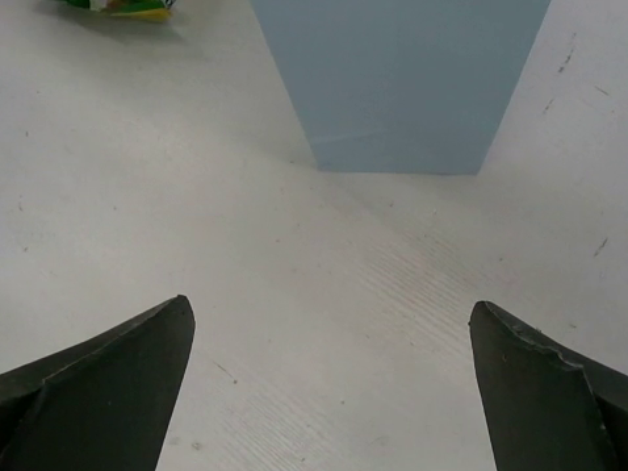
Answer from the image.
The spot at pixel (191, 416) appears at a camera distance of 342 millimeters.
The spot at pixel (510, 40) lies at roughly 207 millimeters from the camera.
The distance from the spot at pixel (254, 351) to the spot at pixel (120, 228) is 134 millimeters.
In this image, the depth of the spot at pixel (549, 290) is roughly 323 millimeters.
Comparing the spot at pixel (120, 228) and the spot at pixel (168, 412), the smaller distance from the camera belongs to the spot at pixel (168, 412).
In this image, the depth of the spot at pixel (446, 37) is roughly 209 millimeters.
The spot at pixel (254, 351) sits 345 millimeters from the camera.
